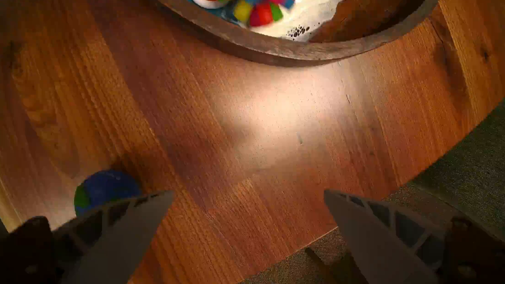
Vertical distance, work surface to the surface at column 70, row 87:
0 mm
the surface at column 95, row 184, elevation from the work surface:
49 mm
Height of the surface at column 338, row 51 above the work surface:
47 mm
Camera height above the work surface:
246 mm
